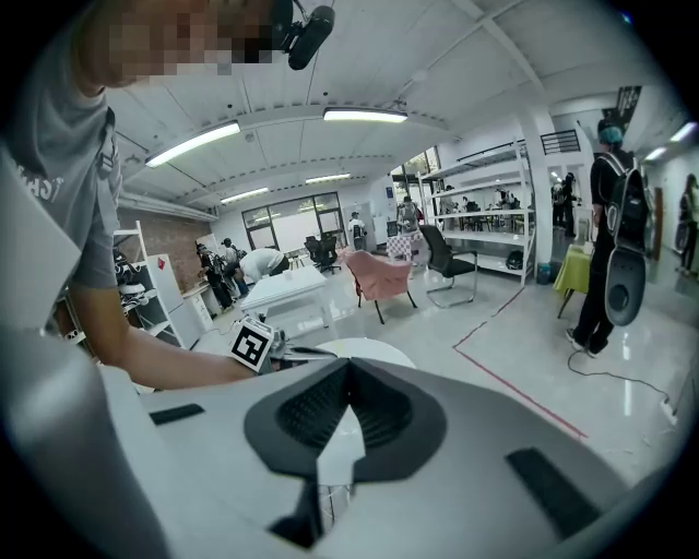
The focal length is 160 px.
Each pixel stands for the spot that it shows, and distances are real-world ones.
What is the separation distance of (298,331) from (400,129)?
375.5cm

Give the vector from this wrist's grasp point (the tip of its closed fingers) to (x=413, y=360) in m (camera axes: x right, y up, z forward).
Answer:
(0.515, -0.582, 1.080)

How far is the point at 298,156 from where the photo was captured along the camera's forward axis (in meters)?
2.836

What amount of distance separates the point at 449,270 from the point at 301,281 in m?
1.458

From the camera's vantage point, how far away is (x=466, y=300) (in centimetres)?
166.8

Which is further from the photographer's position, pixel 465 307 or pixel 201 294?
pixel 201 294

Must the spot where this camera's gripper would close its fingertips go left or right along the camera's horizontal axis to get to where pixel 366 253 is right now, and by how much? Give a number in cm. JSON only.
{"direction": "right", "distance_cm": 16.4}

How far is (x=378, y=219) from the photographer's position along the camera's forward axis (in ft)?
16.962

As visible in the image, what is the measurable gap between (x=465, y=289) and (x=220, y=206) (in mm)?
6267

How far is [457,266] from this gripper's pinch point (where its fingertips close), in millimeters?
1934

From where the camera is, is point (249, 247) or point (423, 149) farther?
point (249, 247)

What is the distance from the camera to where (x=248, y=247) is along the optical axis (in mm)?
4557

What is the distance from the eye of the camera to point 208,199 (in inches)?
126.83

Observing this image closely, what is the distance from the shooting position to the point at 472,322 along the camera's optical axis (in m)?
1.366

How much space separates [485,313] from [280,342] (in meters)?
1.915

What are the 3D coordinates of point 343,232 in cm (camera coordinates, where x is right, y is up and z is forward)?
(-17.4, 151.3, 502.0)

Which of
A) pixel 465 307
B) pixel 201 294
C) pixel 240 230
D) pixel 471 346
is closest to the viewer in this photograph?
pixel 471 346

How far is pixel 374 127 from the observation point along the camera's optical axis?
87.16 inches

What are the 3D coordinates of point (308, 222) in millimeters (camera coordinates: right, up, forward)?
(-1209, 1746, 4710)

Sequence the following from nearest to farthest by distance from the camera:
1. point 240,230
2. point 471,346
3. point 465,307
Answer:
point 471,346, point 465,307, point 240,230

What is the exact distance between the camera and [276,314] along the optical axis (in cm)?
113.9

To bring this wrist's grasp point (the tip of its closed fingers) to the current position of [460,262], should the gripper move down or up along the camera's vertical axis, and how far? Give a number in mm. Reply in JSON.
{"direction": "up", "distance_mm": 263}

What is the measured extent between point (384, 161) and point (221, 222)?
4.994 meters

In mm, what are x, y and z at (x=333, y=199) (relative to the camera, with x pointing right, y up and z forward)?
(-467, 2467, 4703)

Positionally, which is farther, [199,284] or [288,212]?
[288,212]

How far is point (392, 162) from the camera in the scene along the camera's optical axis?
12.186ft

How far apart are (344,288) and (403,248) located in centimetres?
126.0
